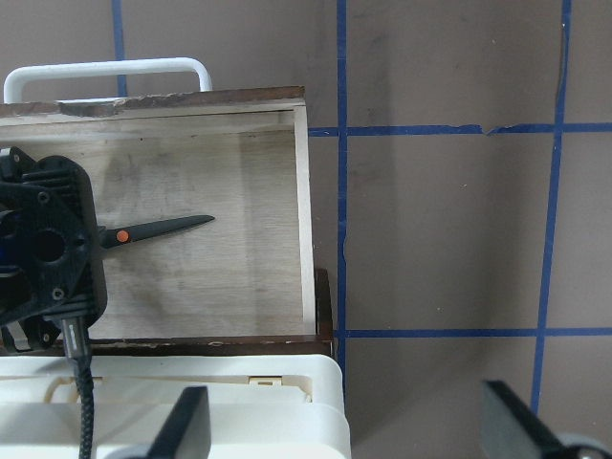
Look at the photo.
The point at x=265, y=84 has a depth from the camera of 48.8 centimetres.
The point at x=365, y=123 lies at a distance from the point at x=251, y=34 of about 15.7 centimetres.
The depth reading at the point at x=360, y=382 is 54.5 centimetres.
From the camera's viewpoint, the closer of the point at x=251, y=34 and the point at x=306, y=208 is the point at x=306, y=208.
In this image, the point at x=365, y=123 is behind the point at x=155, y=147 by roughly 10.8 centimetres.
